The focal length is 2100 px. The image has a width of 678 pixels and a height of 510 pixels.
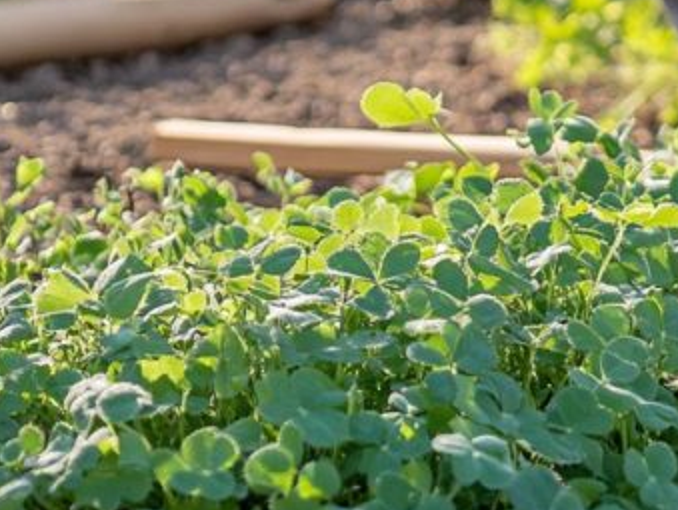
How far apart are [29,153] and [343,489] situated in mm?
1668

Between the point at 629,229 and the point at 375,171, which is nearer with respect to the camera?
the point at 629,229

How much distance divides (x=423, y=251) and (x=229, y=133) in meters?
1.17

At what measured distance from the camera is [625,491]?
2199 millimetres

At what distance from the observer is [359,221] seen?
238cm

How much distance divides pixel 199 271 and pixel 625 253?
476mm

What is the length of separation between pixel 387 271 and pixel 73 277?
0.35 m

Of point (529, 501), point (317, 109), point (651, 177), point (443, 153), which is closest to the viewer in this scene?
point (529, 501)

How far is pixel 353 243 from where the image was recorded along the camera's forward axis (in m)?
2.35

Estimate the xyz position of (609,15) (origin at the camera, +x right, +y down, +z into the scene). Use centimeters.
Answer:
(51, -45, 392)

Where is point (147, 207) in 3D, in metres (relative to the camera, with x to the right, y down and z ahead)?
(-0.30, -0.08, 3.36)

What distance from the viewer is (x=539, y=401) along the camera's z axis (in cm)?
234

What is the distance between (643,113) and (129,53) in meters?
1.15

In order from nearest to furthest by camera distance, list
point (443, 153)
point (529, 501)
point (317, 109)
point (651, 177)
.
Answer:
point (529, 501), point (651, 177), point (443, 153), point (317, 109)

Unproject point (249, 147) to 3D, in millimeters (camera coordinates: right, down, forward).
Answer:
(-146, -176, 3437)

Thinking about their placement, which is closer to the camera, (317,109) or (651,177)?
(651,177)

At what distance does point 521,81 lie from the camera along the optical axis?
13.0 feet

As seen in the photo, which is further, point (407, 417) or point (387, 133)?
point (387, 133)

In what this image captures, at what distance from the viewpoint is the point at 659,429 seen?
213 centimetres

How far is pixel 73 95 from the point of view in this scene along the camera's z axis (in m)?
4.16

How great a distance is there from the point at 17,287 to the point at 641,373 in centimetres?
71

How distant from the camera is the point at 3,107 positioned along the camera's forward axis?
4.00 metres

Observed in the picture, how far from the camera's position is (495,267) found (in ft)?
7.42
